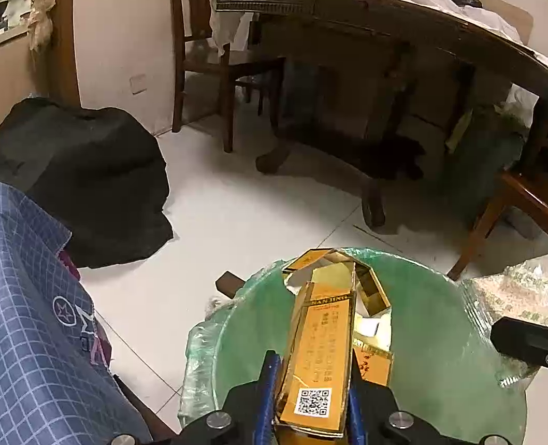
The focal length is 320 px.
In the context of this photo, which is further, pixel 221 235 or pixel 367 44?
pixel 221 235

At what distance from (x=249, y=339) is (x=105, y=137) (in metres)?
1.023

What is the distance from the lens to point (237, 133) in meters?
1.595

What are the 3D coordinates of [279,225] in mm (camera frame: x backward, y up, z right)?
(-1049, -8, 19)

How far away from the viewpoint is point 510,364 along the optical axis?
11.2 centimetres

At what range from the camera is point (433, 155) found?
1439mm

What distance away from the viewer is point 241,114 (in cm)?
180.5

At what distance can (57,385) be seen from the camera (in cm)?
14.7

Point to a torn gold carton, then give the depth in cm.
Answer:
[319, 355], 10.1 cm

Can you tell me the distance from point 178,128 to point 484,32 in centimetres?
150.1

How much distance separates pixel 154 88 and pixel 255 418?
165.1cm

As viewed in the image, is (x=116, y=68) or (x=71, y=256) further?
(x=116, y=68)

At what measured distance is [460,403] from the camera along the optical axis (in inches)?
8.51

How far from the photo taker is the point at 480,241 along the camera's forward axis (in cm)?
79.9

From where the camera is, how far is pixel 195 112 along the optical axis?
1.697 meters

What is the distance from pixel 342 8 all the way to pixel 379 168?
613mm

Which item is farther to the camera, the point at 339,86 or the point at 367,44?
the point at 339,86

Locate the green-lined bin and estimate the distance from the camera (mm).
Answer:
[430, 318], 263 mm

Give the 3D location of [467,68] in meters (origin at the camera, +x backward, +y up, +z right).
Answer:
(-1.241, 0.819, 0.909)
